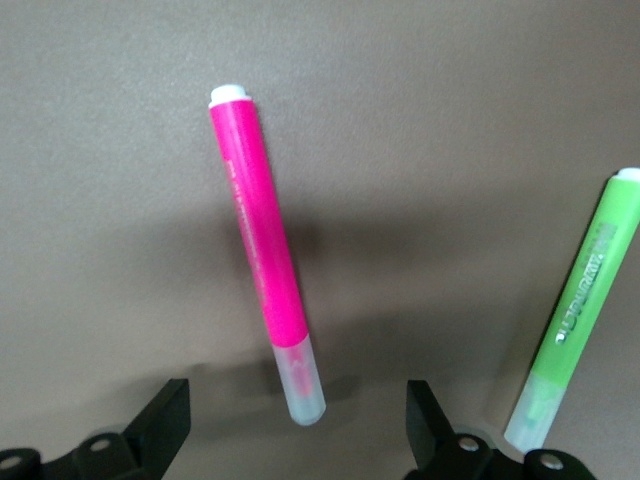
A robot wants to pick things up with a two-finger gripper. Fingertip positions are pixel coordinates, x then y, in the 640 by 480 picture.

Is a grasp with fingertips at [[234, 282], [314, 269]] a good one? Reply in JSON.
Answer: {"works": true}

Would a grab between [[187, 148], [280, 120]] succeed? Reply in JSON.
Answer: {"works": false, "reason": "off_balance"}

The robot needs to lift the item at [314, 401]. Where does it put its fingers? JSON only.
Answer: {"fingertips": [[225, 282], [320, 260]]}

